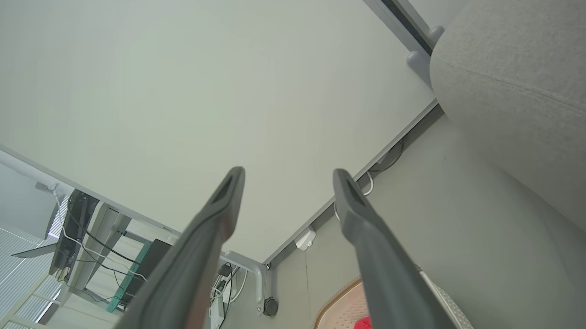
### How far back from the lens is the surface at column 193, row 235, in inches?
3 inches

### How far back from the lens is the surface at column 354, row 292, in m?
0.47 meters

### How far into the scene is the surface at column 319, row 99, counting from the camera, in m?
0.64 meters

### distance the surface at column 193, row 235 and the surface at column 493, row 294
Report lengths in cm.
56 centimeters

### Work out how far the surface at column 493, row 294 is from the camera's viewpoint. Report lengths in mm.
388 millimeters

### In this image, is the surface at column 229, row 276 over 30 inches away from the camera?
yep

